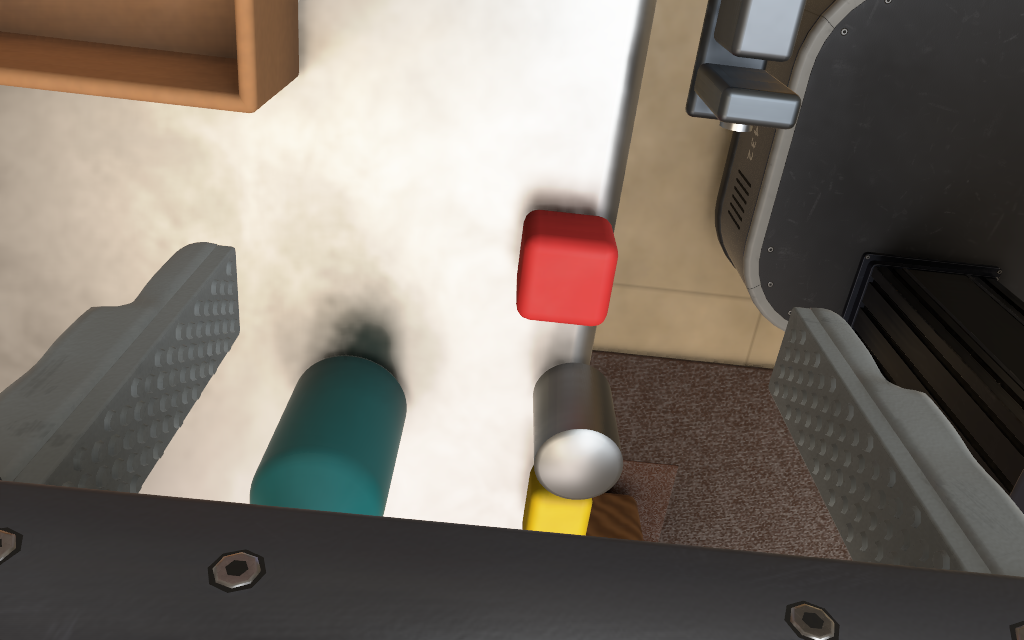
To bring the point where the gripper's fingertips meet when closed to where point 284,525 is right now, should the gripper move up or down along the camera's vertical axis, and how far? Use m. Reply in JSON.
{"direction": "down", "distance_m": 0.019}

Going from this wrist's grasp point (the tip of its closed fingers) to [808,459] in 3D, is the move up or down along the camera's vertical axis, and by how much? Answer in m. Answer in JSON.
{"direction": "down", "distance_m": 0.026}

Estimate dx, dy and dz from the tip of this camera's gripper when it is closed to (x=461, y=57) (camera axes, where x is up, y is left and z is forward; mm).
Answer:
(135, 26, 250)

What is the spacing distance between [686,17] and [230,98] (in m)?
0.934

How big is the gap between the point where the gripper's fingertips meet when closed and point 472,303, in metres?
0.318

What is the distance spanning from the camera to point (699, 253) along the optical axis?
1308 mm

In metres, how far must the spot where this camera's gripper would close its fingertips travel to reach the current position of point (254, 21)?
0.237

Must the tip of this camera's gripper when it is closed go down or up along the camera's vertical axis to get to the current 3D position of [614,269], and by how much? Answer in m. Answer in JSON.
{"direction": "up", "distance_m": 0.026}

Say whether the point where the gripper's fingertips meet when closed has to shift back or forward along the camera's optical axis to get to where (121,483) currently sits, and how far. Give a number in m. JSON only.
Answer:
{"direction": "back", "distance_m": 0.049}

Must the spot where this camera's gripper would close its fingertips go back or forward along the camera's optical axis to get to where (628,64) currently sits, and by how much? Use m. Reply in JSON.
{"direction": "forward", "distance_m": 0.251}

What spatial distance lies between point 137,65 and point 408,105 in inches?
5.14

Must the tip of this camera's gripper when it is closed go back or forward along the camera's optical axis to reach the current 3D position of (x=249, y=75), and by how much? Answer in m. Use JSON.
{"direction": "forward", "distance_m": 0.178}

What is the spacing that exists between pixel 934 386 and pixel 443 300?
0.628m

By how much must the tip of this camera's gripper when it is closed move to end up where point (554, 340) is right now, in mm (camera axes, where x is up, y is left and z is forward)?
(-13, -26, 328)

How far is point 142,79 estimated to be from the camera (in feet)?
1.153

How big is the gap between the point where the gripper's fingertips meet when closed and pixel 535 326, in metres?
0.324

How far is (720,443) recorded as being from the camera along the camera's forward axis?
1.473 meters

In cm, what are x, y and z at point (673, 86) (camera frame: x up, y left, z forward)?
(34.5, -23.9, 118.2)

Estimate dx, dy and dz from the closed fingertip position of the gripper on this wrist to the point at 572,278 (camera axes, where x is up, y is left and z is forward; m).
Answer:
(0.021, -0.031, 0.253)

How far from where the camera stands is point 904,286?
97.0cm
